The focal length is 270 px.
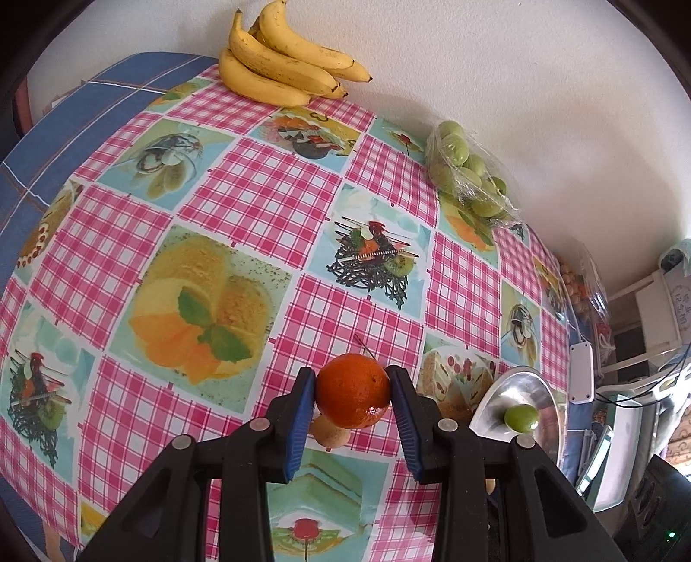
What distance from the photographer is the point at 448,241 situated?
0.996ft

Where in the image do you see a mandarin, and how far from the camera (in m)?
(352, 396), 0.107 m

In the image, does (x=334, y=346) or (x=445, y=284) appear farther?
(x=445, y=284)

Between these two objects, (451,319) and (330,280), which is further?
(451,319)

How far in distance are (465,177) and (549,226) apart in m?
0.312

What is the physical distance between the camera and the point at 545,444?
26.1cm

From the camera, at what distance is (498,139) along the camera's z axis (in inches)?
13.30

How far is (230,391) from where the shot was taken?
164 mm

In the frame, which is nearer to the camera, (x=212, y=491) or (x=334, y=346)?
(x=212, y=491)

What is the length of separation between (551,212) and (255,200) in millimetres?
543

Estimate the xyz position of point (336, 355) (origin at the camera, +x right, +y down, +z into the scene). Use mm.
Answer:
(-11, 40, 204)

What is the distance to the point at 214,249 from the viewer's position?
0.188 m

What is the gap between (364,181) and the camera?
27.6cm

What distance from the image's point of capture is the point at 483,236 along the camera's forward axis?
344 mm

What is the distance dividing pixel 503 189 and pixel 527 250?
0.128 m

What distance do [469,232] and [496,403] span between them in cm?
22.3

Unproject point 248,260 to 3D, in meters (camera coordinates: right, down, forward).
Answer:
(-0.081, -0.035, 0.198)

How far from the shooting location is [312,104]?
11.90 inches
